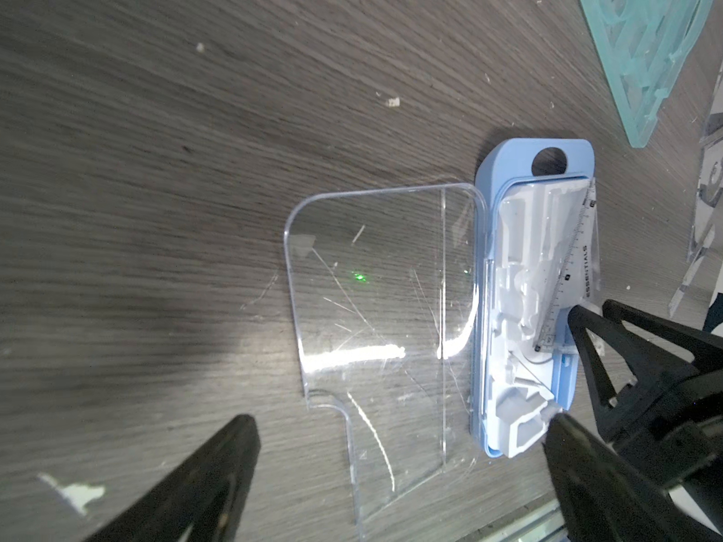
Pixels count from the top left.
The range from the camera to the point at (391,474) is 0.179 metres.
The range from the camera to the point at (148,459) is 0.119 metres.
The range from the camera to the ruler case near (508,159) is 0.152 metres.
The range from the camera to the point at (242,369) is 0.127 metres.
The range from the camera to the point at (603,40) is 0.189 metres.
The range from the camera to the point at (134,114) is 0.096 metres.
